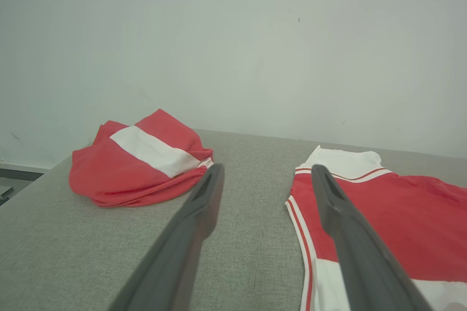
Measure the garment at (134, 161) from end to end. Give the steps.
Real span ~ 17.7 cm
Edge pixels: (69, 176), (201, 146)
Apparent span = sqrt((201 - 69)**2 + (176 - 146)**2) = 135 px
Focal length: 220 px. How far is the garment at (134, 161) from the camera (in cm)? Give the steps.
Depth = focal length * real span / apparent span = 220 * 17.7 / 135 = 28.8 cm
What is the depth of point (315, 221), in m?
0.260
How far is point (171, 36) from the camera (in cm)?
55.4
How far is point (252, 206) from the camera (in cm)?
27.8
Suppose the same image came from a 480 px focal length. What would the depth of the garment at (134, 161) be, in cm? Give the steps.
Depth = focal length * real span / apparent span = 480 * 17.7 / 135 = 62.9 cm
